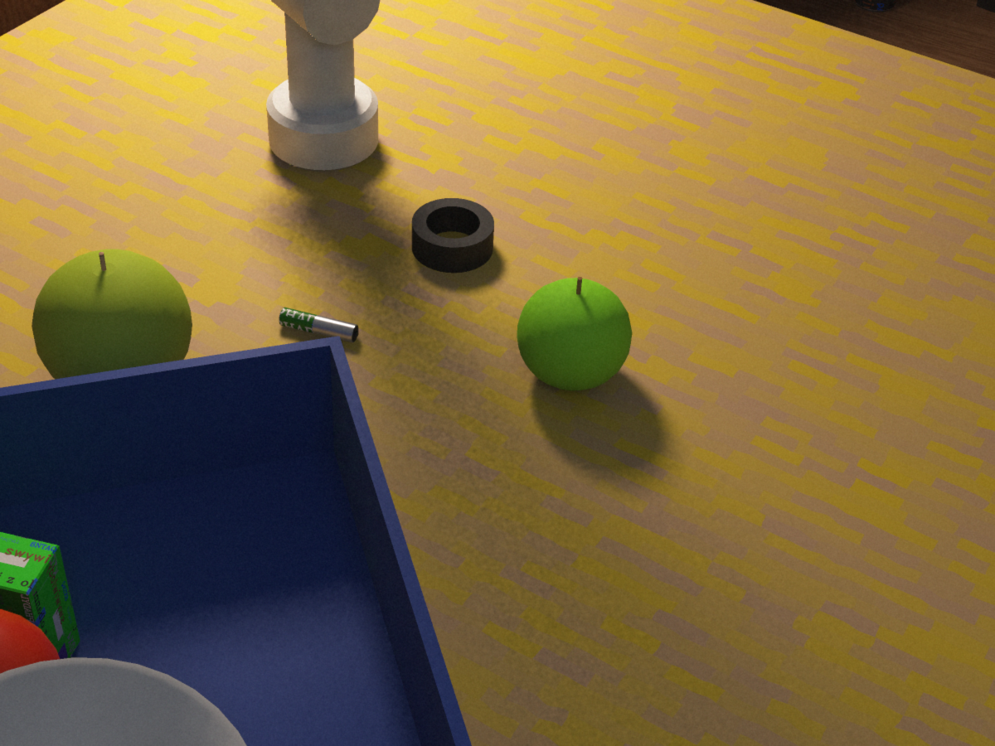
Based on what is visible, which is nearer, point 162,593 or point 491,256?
point 162,593

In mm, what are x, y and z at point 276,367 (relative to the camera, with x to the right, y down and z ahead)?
(-107, -3, 746)

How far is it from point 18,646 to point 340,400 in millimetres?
200

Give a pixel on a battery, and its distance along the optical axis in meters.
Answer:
(318, 324), 0.859 meters

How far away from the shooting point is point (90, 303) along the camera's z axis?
0.770 metres

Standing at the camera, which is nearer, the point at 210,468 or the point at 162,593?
the point at 162,593

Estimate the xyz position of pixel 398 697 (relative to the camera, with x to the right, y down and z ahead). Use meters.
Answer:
(-0.044, 0.143, 0.683)

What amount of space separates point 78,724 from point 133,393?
18.5 centimetres

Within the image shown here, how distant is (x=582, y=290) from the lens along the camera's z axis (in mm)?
815

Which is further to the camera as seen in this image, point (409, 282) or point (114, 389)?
point (409, 282)

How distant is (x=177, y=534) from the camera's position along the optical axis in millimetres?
749

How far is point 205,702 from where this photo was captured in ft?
1.964

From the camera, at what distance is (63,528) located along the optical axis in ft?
2.455

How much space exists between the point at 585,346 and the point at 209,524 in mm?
212

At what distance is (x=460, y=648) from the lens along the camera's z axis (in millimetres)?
708

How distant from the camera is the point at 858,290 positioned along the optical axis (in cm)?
91.7

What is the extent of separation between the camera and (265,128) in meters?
1.018

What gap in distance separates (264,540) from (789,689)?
0.257m
